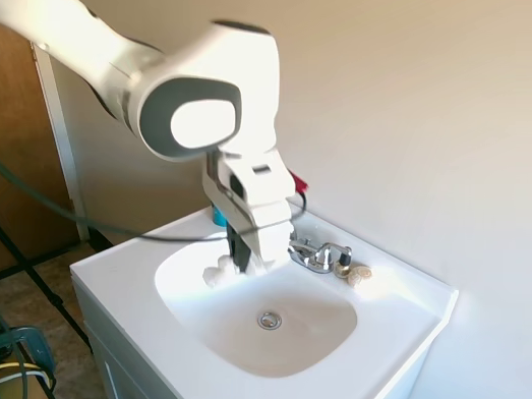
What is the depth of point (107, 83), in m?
0.435
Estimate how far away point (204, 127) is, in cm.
39.6
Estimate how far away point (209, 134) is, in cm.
40.2
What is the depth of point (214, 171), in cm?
49.4
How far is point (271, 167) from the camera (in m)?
0.473
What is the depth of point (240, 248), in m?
0.577
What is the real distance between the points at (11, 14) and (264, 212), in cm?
30.0
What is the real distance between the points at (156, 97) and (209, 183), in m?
0.239
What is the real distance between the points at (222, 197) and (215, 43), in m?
0.218
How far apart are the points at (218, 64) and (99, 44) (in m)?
0.133
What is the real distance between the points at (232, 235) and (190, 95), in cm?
25.2
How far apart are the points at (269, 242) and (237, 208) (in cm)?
7.3
